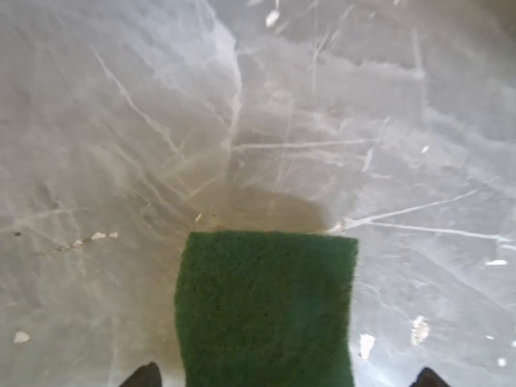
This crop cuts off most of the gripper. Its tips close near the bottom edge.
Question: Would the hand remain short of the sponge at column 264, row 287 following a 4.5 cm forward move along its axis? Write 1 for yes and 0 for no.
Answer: 0

